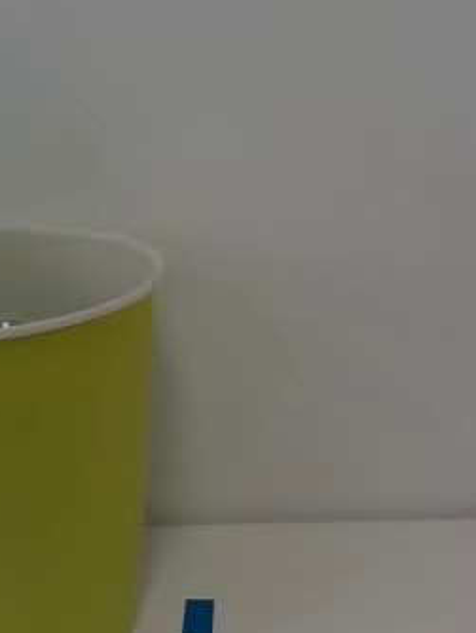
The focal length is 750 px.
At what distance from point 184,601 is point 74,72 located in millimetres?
344

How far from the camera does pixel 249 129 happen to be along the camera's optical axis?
0.476 meters

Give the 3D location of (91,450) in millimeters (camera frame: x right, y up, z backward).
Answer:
(-71, -65, -365)

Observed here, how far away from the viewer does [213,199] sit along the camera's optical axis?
1.614ft

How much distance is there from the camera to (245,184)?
19.25 inches

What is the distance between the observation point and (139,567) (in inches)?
18.51

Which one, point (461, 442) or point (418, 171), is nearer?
point (418, 171)

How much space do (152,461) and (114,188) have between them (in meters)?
0.206

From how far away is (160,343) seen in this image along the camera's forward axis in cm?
52.6

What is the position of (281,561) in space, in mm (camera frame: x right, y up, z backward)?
(30, -171, -528)

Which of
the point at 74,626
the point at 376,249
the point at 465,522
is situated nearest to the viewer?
the point at 74,626

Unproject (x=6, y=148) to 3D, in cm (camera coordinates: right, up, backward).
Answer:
(-14.9, 10.8, -47.5)

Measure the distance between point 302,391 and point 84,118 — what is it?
0.242 metres

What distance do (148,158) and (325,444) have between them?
0.245 m

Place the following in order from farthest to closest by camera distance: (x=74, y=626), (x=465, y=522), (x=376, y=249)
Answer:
(x=465, y=522) > (x=376, y=249) > (x=74, y=626)

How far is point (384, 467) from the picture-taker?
1.863 feet

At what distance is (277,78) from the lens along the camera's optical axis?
18.34 inches

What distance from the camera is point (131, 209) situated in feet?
1.615

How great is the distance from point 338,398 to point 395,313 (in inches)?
2.97

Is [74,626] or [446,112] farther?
[446,112]

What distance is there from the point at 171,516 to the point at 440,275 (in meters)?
0.270

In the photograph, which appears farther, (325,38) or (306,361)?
(306,361)

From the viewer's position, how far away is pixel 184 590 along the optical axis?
49.9 centimetres
